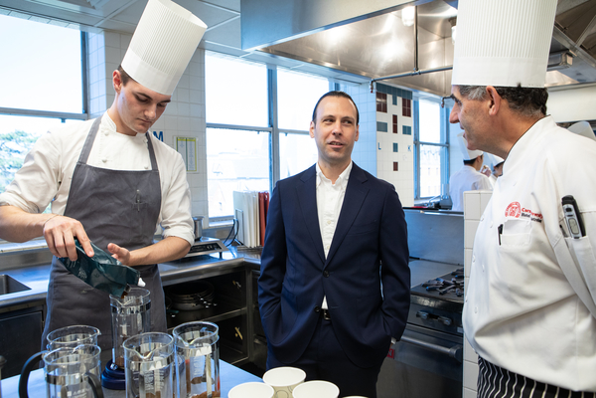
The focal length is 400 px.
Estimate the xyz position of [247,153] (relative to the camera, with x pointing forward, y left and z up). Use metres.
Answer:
(4.51, 0.56, 0.51)

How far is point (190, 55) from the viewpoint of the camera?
1.66 meters

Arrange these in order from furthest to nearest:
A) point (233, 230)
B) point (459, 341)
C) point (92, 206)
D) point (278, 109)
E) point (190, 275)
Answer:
point (278, 109) > point (233, 230) > point (190, 275) > point (459, 341) > point (92, 206)

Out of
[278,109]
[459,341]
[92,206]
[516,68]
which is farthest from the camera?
[278,109]

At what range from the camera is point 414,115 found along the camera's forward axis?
7031mm

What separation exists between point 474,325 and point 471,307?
7 centimetres

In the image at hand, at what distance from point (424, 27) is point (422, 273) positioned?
4.84ft

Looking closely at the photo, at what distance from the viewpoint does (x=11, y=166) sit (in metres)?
2.91

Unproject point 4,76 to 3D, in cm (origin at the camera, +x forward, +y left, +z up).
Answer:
(287, 210, 88)

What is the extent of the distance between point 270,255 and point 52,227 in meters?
0.87

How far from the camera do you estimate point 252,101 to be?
457cm

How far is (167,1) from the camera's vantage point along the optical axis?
1.56 m

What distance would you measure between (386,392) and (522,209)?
1692mm

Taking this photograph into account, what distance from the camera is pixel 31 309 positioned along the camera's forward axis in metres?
2.02

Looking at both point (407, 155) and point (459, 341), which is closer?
point (459, 341)

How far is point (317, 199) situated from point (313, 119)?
1.20 ft

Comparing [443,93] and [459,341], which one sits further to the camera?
[443,93]

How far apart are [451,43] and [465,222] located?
3.74ft

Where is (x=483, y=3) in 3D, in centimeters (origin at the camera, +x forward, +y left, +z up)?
(121, -56, 59)

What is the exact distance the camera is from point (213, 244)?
298 centimetres

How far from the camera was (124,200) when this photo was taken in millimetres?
1512

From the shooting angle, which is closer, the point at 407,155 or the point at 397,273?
the point at 397,273

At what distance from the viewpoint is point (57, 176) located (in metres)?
1.46
